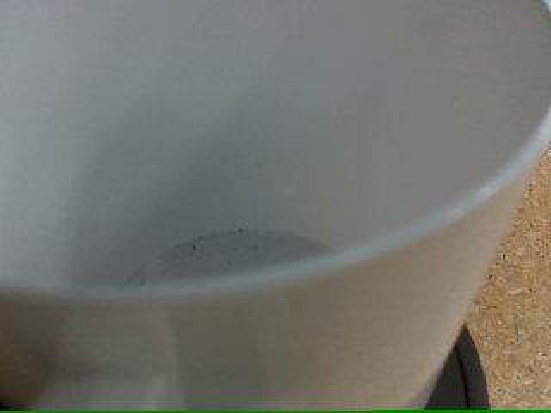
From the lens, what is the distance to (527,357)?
0.156 m

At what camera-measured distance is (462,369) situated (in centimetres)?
12.2

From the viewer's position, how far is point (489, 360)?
155 millimetres

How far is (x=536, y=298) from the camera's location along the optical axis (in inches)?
6.75

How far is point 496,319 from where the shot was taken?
0.165m

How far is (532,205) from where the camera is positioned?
203mm

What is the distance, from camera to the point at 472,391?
11.8 centimetres

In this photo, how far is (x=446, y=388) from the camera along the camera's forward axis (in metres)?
0.118
